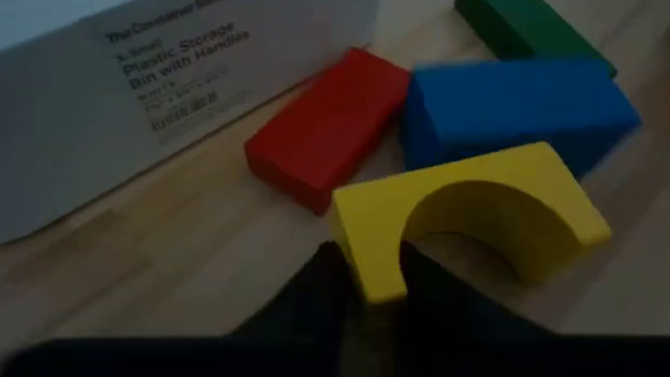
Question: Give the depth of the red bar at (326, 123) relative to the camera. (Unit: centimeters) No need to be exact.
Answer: 12cm, roughly.

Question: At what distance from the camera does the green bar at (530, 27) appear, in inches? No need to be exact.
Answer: Somewhere near 6in.

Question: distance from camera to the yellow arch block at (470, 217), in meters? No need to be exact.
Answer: It's roughly 0.11m from the lens.

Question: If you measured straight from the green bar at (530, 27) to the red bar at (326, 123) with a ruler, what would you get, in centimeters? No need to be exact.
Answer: approx 10cm

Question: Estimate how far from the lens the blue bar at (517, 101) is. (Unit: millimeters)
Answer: That's 113mm.

